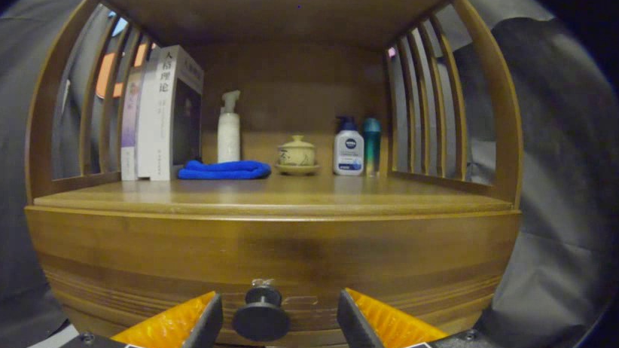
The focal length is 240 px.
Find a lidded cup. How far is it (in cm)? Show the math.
Location: (297, 153)
Endpoints: (278, 155), (315, 155)
Apparent span = 315 − 278 = 37 px
Physical span ≈ 6.9 cm
Distance from the camera = focal length × physical span / apparent span = 240 × 6.9 / 37 = 44.8 cm
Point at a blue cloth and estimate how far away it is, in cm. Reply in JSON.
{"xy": [225, 169], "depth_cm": 36.7}
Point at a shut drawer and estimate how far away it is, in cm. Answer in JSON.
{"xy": [274, 257], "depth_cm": 16.5}
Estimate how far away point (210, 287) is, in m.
0.17
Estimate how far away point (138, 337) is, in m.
0.08
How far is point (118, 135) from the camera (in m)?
0.33
